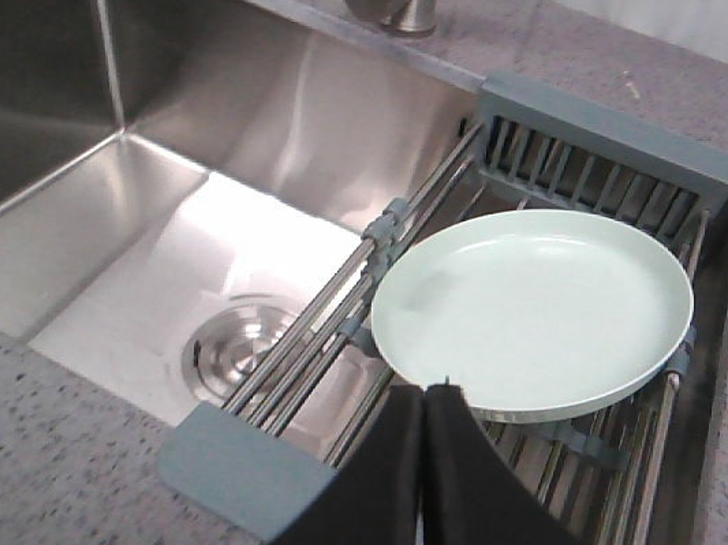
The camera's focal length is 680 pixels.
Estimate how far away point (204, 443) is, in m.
0.264
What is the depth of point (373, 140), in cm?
58.1
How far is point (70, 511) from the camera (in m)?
0.242
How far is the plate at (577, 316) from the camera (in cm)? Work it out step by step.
True size: about 17.5 cm
Edge pixels: (372, 316), (690, 316)
Apparent size = 690 - 372 = 318 px
Depth = focal length * true size / apparent size = 680 * 17.5 / 318 = 37.4 cm
